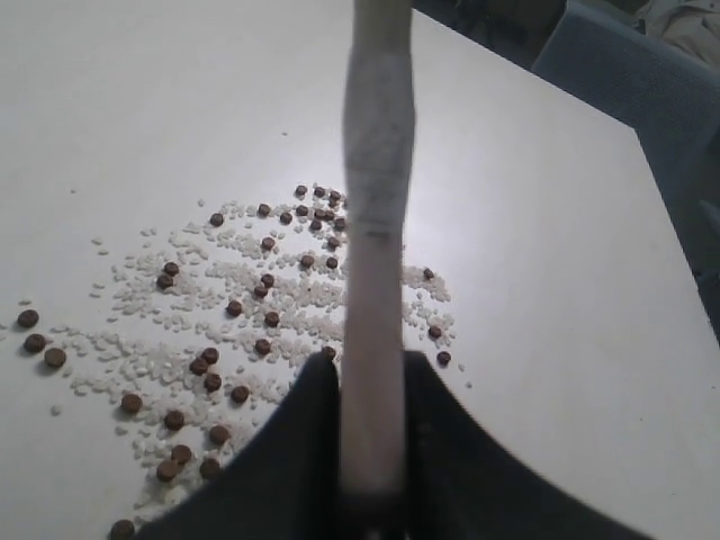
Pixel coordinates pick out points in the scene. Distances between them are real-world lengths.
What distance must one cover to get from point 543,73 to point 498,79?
0.418m

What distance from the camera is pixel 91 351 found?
23.8 cm

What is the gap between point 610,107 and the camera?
1135 millimetres

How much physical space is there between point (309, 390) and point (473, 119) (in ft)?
1.810

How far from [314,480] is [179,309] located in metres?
0.212

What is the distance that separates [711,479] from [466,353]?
6.80 inches

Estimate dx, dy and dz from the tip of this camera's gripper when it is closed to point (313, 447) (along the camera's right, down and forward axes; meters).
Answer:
(-0.008, -0.002, -0.039)

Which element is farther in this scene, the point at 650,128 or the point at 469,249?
the point at 650,128

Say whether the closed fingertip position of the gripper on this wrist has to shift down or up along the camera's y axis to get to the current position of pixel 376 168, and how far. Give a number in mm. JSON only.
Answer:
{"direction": "up", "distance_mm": 46}

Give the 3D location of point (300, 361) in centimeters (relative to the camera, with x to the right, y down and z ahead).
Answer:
(-2.9, 5.9, 27.7)

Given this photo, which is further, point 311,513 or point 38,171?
point 38,171

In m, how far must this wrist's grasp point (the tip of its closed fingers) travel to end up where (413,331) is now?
0.212

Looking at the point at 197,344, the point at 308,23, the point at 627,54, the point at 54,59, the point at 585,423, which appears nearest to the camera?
the point at 197,344

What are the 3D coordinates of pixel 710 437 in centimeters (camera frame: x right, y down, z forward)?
(23.6, 12.9, 37.4)

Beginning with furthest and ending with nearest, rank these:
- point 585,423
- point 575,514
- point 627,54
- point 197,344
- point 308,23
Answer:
point 627,54, point 308,23, point 585,423, point 197,344, point 575,514

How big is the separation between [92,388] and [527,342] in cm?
25.9

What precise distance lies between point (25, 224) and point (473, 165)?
0.375 m

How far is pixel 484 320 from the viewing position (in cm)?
36.4

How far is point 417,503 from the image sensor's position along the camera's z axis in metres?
0.082

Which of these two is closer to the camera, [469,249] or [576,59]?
[469,249]

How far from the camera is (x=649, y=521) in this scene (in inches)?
11.77

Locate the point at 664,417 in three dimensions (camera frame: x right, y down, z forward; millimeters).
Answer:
(202, 114, 368)

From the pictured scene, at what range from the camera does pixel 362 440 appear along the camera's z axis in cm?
8.7

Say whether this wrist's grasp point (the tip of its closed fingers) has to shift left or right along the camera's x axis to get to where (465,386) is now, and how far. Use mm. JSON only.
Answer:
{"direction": "right", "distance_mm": 59}

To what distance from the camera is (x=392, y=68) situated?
108 mm

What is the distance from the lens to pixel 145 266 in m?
0.281

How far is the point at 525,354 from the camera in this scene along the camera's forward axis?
0.356 meters
